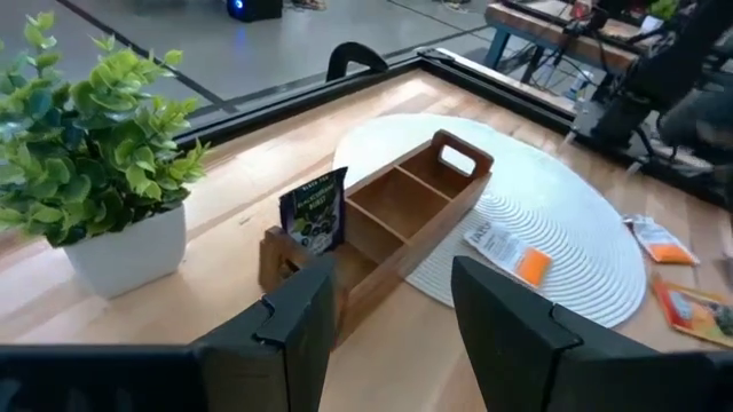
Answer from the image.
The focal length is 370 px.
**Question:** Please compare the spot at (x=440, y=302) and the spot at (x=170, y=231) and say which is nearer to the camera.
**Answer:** The spot at (x=170, y=231).

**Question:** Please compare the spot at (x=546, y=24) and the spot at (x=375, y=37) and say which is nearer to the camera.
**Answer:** The spot at (x=546, y=24).

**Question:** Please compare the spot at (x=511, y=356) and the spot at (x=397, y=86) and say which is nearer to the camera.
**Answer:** The spot at (x=511, y=356).

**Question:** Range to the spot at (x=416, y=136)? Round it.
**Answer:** 53 cm.

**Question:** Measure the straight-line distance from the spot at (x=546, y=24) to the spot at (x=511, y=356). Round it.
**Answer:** 180 cm.

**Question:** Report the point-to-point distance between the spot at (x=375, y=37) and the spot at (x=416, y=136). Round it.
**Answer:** 362 cm.

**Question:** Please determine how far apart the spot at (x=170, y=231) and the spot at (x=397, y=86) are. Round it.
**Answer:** 51 cm.

